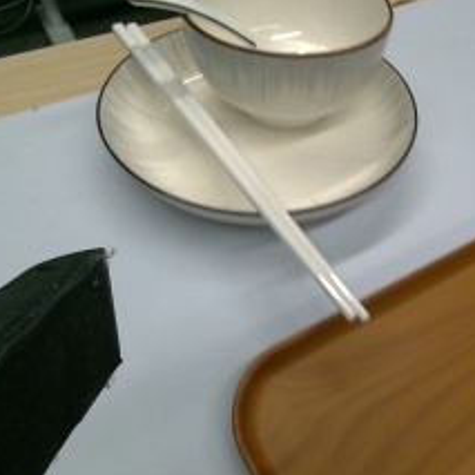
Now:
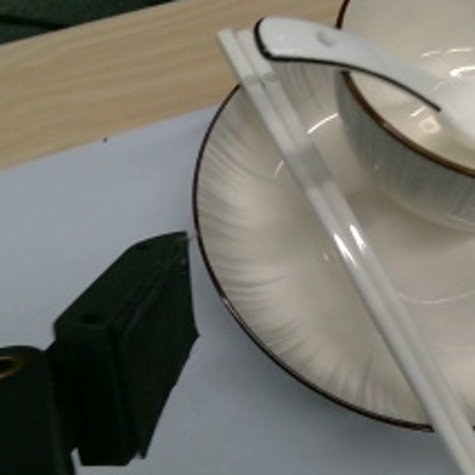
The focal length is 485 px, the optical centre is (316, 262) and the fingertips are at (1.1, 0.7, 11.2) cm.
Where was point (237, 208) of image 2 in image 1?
[135, 132]
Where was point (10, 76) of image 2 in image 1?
out of view
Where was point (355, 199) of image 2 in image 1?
[221, 122]
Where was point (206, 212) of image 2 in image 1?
[111, 128]
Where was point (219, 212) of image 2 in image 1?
[122, 130]
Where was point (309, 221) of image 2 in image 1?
[189, 137]
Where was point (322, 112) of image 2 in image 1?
[188, 71]
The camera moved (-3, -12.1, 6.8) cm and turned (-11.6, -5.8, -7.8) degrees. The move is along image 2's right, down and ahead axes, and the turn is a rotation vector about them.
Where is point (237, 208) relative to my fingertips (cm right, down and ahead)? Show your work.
Same point in image 1: (135, 132)
Lens distortion: small
Corrected for the turn = (135, 132) rotated by (11.6, 5.8, 7.8) degrees = (203, 3)
Disparity in y = 3 − 208 = -205 px
Pixels from centre = 3 − 262 = -259 px
Depth = (focal length × move down − pixels from centre × move ahead) ÷ disparity = (485 × (-12.1) − (-259) × 6.8) ÷ (-205) = (-5868.5 − (-1761.2)) ÷ (-205) = -4107.3 ÷ (-205) = 20.0 cm
Right of the camera = (x − centre x) × depth ÷ focal length = (237 − 316) × 20.0 ÷ 485 = -3.3 cm
Down from the camera = (y − centre y) × depth ÷ focal length = (208 − 262) × 20.0 ÷ 485 = -2.2 cm
From the fingertips = (right, down, depth) − fingertips = (-3.3, -2.2, 20.0) − (1.1, 0.7, 11.2) = (-4.4, -2.9, 8.8) cm
Between the fingers? no
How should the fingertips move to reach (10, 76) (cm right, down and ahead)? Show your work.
Same point in image 1: out of view, so can't triangulate
Depth ≈ 25.9 cm
Right of the camera ≈ -16.6 cm
Down from the camera ≈ -10.0 cm
From the fingertips = (right, down, depth) − fingertips = (-16.6, -10.0, 25.9) − (1.1, 0.7, 11.2) = (-17.7, -10.7, 14.7) cm
Between the fingers? no
